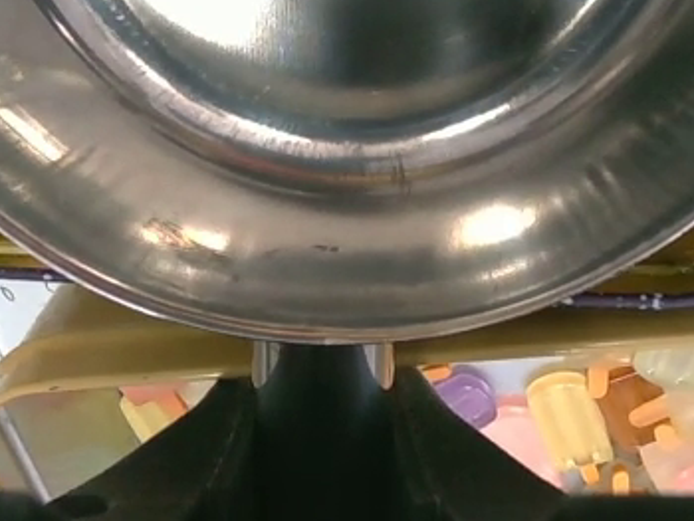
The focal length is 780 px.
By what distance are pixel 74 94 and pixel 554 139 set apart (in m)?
0.061

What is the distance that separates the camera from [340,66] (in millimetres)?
103

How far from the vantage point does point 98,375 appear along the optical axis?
0.116 metres

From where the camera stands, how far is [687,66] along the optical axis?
9.6cm

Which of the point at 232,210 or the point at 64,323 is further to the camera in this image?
the point at 64,323

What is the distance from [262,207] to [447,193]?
0.077ft

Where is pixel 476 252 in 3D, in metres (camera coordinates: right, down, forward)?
(0.016, -0.001, 0.097)

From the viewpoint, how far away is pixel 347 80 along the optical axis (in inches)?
4.06

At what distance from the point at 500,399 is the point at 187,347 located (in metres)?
0.097

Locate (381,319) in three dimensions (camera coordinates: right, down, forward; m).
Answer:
(0.004, 0.007, 0.093)

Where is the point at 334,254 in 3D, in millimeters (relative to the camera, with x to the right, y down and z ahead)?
(-2, -1, 97)

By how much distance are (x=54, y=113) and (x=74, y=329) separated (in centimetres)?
4.3

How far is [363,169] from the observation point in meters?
0.101

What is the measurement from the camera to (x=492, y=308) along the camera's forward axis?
9.5 cm

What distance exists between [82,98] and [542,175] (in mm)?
59

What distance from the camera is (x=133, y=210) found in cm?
9.6

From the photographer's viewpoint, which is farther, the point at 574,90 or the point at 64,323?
the point at 64,323

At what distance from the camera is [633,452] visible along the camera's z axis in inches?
7.08

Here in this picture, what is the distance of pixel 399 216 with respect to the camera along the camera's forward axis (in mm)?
99

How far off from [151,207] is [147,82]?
17 millimetres
